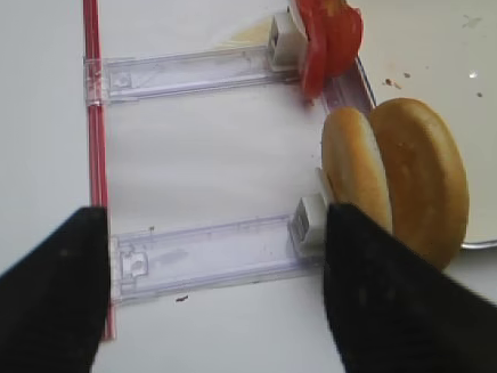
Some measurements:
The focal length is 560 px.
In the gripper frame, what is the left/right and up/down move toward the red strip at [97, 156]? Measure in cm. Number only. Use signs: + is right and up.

(-7.7, -9.0)

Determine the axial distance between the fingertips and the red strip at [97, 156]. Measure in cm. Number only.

23.3

